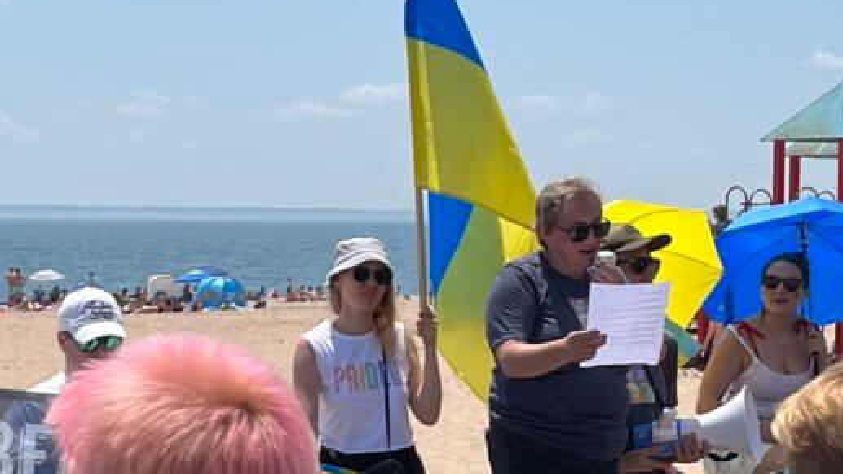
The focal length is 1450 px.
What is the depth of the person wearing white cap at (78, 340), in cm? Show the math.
Opposite edges: (93, 286), (55, 394)
Physical size ≈ 34.3 cm
Size in the image = √((93 - 55)² + (394 - 286)²) = 114 px
Distance = focal length × physical size / size in the image = 1450 × 34.3 / 114 = 436.3 cm
